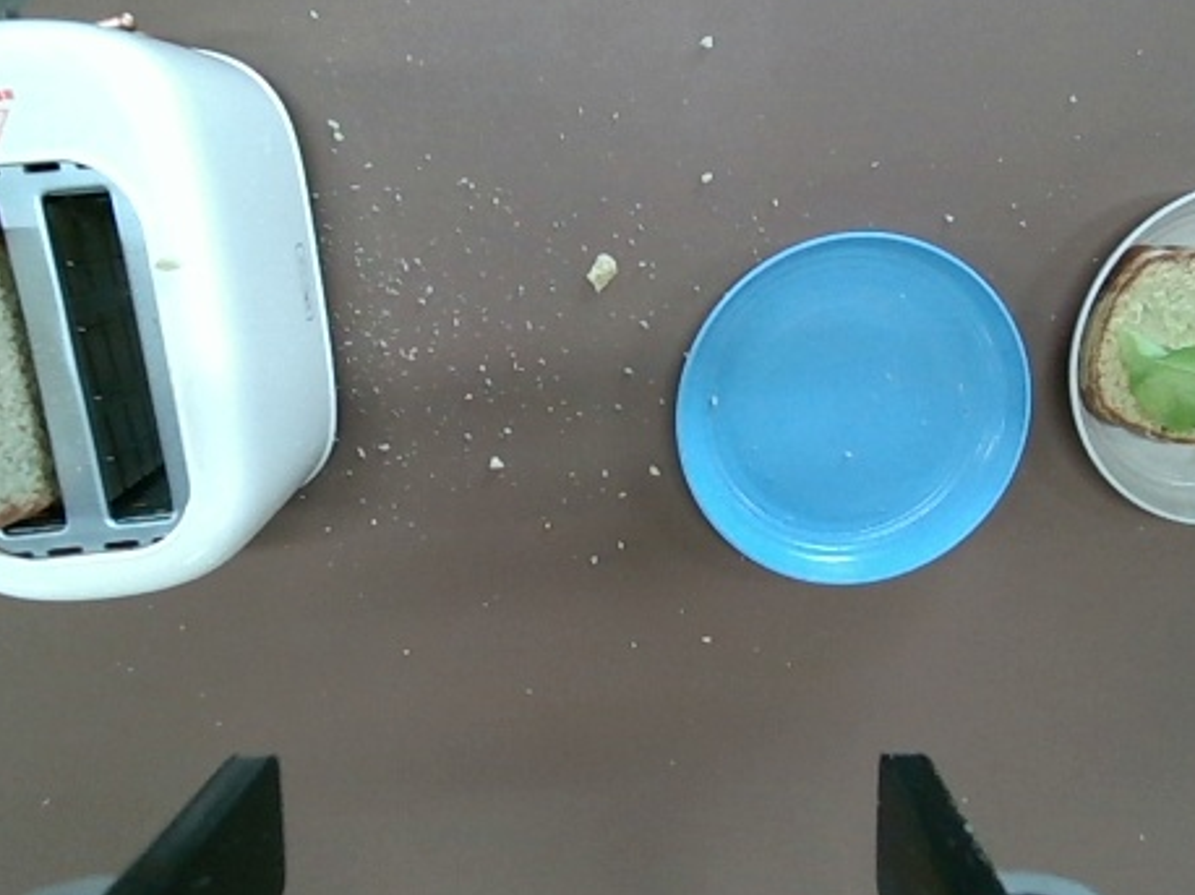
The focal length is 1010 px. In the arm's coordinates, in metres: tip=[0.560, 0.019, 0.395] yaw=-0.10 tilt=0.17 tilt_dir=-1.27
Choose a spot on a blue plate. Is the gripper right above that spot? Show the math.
Blue plate: at (851, 421)
Going straight down, the gripper lands at: (580, 333)
Offset right in the picture ≈ 0.151 m
Offset up in the picture ≈ -0.054 m
Picture right, in the arm's axes = (cos(yaw), sin(yaw)) = (cos(-0.10), sin(-0.10)) = (0.995, -0.100)
Picture up, in the arm's axes = (-sin(yaw), cos(yaw)) = (0.100, 0.995)
Move = offset right · picture right + offset up · picture up = 0.151 · (0.995, -0.100) + (-0.054) · (0.100, 0.995) = (0.145, -0.069) m
Target = tip + move = (0.560, 0.019) + (0.145, -0.069) = (0.705, -0.050) m
Length of the move = √(0.145² + (-0.069)²) = 0.161 m
Lined up (within 0.02 m)? 0.161 ≥ 0.02, so no
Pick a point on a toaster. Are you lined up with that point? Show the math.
Toaster: at (131, 163)
Going straight down, the gripper lands at: (580, 333)
Offset right in the picture ≈ -0.159 m
Offset up in the picture ≈ 0.097 m
Picture right, in the arm's axes = (cos(yaw), sin(yaw)) = (cos(-0.10), sin(-0.10)) = (0.995, -0.100)
Picture up, in the arm's axes = (-sin(yaw), cos(yaw)) = (0.100, 0.995)
Move = offset right · picture right + offset up · picture up = -0.159 · (0.995, -0.100) + 0.097 · (0.100, 0.995) = (-0.149, 0.112) m
Target = tip + move = (0.560, 0.019) + (-0.149, 0.112) = (0.411, 0.131) m
Length of the move = √((-0.149)² + 0.112²) = 0.186 m
Lined up (within 0.02 m)? 0.186 ≥ 0.02, so no
